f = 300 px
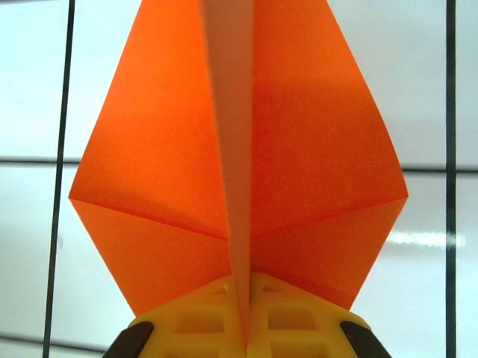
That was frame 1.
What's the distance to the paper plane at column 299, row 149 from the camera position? 0.082 m
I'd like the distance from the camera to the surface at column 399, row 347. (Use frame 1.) 0.130 m
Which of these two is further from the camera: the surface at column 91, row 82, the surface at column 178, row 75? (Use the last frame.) the surface at column 91, row 82
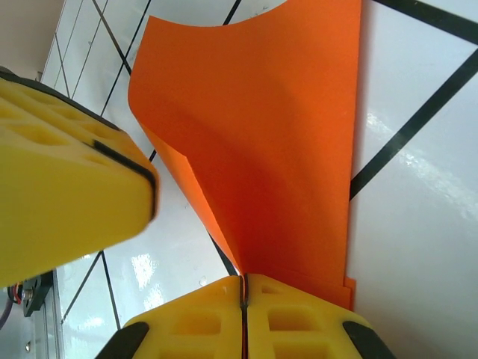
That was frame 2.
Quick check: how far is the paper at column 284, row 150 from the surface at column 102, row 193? 0.058 m
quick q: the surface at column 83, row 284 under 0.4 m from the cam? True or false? true
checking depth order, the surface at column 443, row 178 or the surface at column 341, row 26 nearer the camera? the surface at column 443, row 178
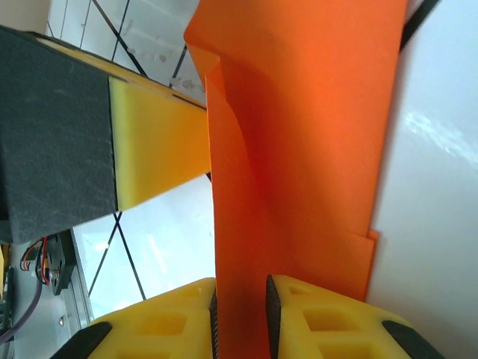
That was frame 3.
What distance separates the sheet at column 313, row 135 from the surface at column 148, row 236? 0.129 m
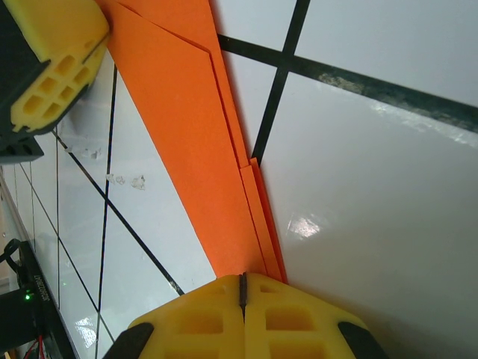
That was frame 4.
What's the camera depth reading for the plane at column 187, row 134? 0.106 m
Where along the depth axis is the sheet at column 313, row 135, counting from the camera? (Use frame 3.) 0.091 m
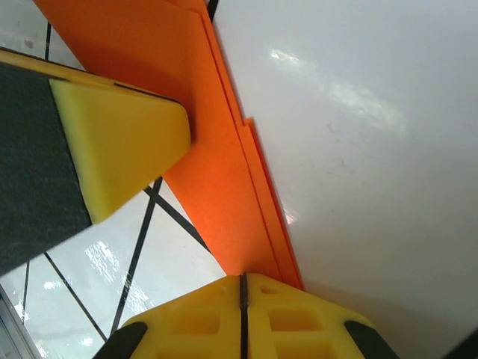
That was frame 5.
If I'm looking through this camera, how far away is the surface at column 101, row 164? 0.071 m
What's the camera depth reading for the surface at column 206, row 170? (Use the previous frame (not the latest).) 0.100 m
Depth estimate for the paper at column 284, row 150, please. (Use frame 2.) 0.099 m
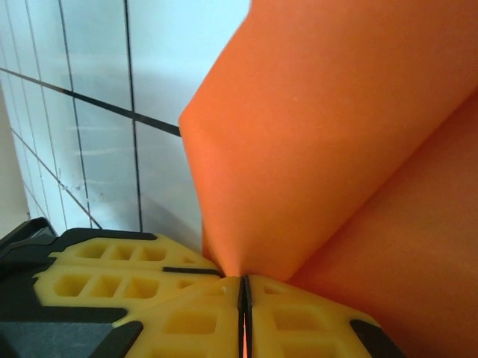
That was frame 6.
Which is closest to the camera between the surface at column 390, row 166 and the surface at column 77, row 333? the surface at column 390, row 166
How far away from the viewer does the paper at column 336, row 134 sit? 0.064 m
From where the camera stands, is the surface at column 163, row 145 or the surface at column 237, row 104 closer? the surface at column 237, row 104
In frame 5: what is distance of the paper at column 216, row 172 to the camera 0.095 m
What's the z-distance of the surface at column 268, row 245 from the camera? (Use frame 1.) 0.081 m
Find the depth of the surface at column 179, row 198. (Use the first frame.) 0.083 m
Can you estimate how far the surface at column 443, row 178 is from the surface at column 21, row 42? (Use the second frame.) 0.608 m
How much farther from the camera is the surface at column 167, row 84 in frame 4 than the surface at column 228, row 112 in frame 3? 0.021 m
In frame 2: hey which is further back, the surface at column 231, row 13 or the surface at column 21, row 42 the surface at column 21, row 42
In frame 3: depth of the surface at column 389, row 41 0.077 m
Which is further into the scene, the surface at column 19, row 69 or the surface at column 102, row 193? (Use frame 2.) the surface at column 19, row 69
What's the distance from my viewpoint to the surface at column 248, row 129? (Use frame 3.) 0.112 m
